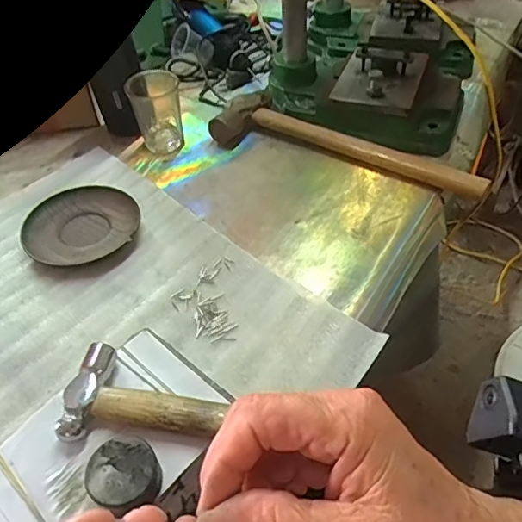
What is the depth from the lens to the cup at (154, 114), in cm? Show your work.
Opposite edges: (143, 70), (175, 154)
True size across the line of sight ~ 10.9 cm
Apparent size = sqrt((175 - 143)**2 + (154 - 70)**2) = 90 px
Focal length ~ 510 px
Depth = focal length * true size / apparent size = 510 * 10.9 / 90 = 61.8 cm
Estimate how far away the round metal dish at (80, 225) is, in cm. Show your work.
Opposite edges: (19, 240), (140, 210)
True size across the line of sight ~ 12.6 cm
Apparent size = sqrt((140 - 19)**2 + (240 - 210)**2) = 125 px
Depth = focal length * true size / apparent size = 510 * 12.6 / 125 = 51.4 cm
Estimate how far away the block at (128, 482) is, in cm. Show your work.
Opposite edges: (120, 437), (120, 517)
True size across the line of sight ~ 4.4 cm
Apparent size = 517 - 437 = 80 px
Depth = focal length * true size / apparent size = 510 * 4.4 / 80 = 28.1 cm
